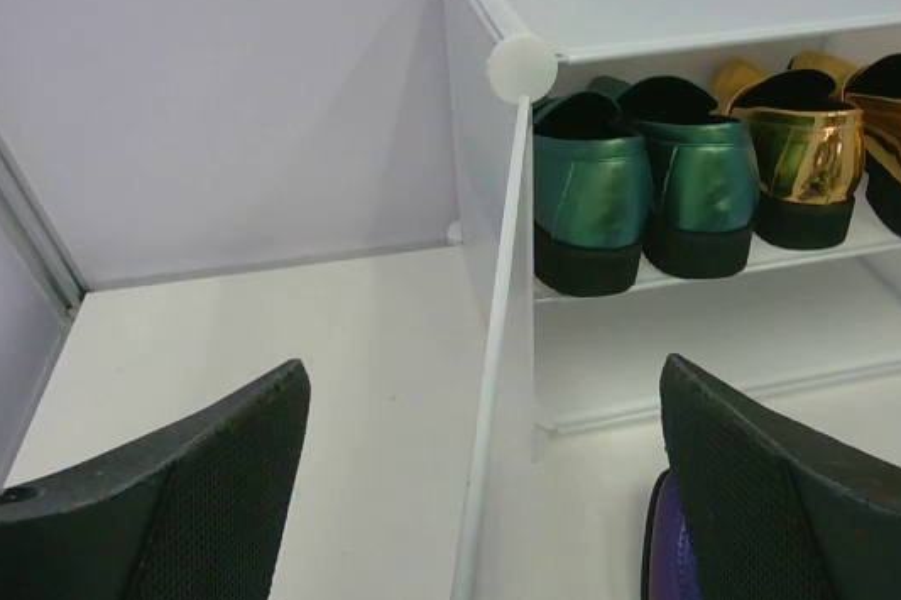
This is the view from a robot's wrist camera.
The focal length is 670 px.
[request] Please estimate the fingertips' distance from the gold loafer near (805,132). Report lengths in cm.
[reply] 40.6 centimeters
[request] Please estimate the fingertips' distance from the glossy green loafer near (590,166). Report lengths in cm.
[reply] 28.9 centimeters
